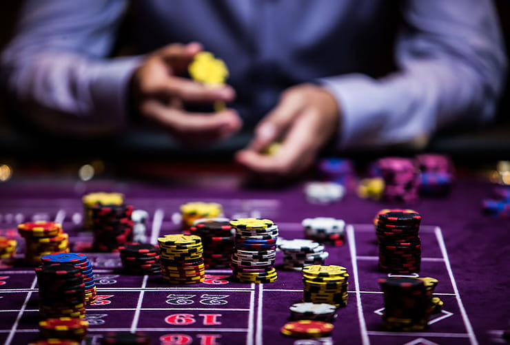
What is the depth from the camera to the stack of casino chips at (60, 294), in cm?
106.3
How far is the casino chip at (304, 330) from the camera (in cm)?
102.0
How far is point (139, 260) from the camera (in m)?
1.183
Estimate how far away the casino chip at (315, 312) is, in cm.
105.3
